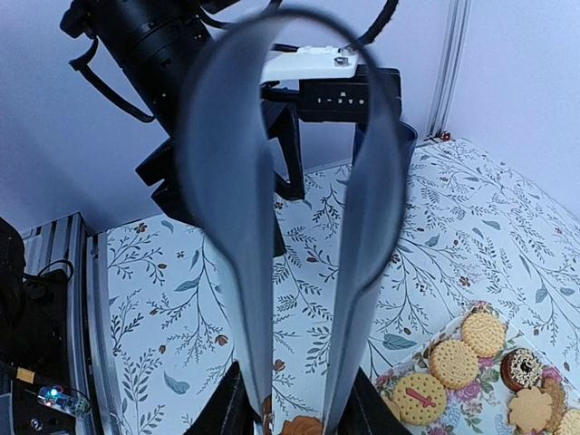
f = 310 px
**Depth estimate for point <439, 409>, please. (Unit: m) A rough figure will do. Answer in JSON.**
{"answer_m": 0.20}

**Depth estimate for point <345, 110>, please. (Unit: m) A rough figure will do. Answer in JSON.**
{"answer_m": 0.14}

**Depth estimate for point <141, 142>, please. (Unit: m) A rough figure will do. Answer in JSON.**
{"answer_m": 0.38}

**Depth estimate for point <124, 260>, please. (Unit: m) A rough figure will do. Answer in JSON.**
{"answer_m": 0.33}

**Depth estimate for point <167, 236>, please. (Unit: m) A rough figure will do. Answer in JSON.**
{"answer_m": 0.36}

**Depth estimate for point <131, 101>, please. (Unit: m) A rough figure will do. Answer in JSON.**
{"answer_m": 0.35}

